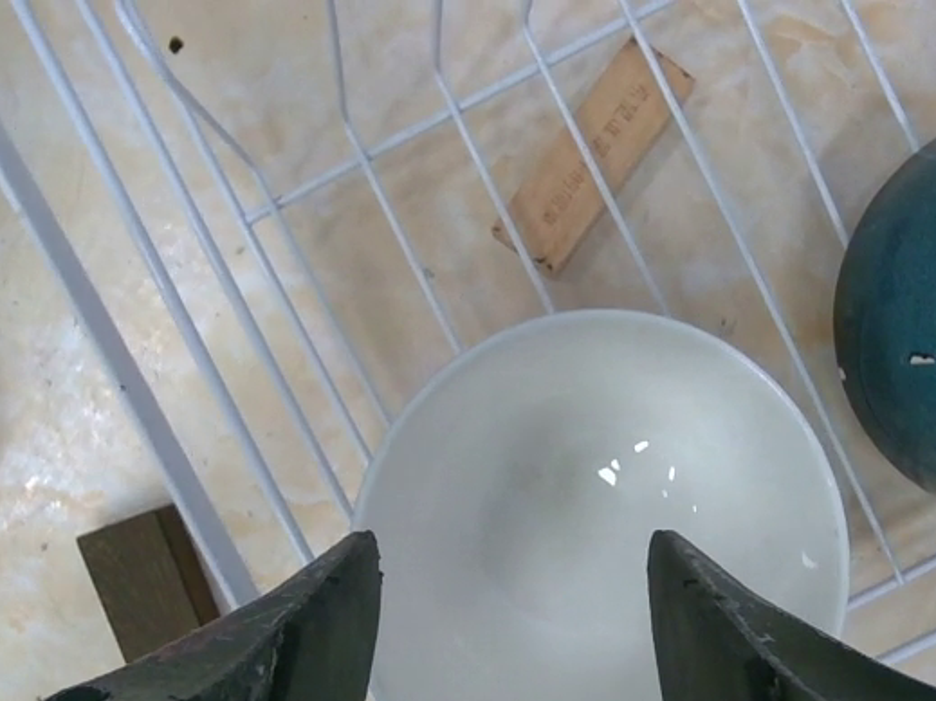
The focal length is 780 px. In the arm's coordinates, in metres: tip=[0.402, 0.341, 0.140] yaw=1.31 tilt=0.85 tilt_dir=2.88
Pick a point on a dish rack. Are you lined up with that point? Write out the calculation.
Dish rack: at (238, 208)
Going straight down, the gripper lands at: (519, 491)
Gap right in the picture: about -0.093 m
Gap up in the picture: about 0.094 m
Picture right, in the arm's axes = (cos(yaw), sin(yaw)) = (cos(1.31), sin(1.31)) = (0.258, 0.966)
Picture up, in the arm's axes = (-sin(yaw), cos(yaw)) = (-0.966, 0.258)
Move = gap right * picture right + gap up * picture up = -0.093 * (0.258, 0.966) + 0.094 * (-0.966, 0.258) = (-0.115, -0.066) m
Goal = tip + move = (0.402, 0.341) + (-0.115, -0.066) = (0.287, 0.275) m
Distance to move = sqrt((-0.115)^2 + (-0.066)^2) = 0.133 m
Lined up (within 0.02 m)? 0.133 >= 0.02, so no
